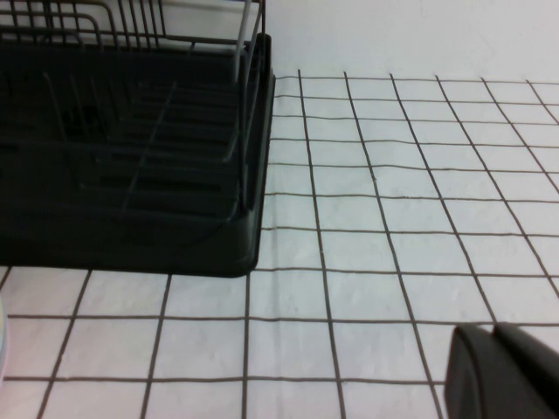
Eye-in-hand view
Q: Find the distance between the surface at (393, 79) and the camera. [centimeters] Leave out the unit.
A: 59.0
Q: distance from camera to the table at (393, 219), in centimeters? Leave out the unit.
A: 41.0
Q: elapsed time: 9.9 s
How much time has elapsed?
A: 9.9 s
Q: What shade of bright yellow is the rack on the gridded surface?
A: It's black, not yellow.
Q: How far are the surface at (198, 21) and the table at (393, 219) from each other, in centimeters? Leave out the unit.
A: 30.7
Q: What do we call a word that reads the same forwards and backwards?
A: It is called a palindrome.
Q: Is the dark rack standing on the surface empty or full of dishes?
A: The part of the rack in view looks empty.
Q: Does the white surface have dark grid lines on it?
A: Yes, it does.
